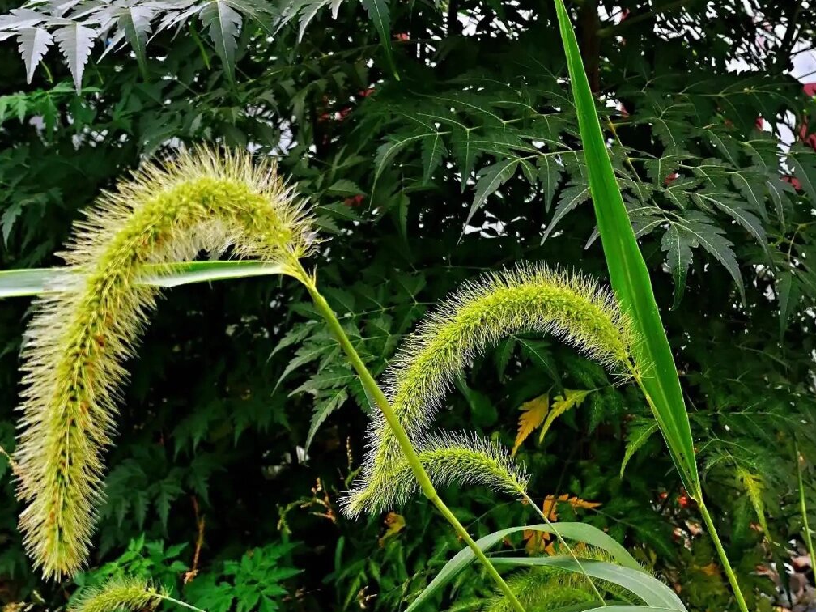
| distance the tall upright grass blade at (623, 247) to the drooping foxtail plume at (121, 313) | 18.3 centimetres |
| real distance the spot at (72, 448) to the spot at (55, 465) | 0.8 centimetres |
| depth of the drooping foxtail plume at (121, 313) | 49.3 centimetres |
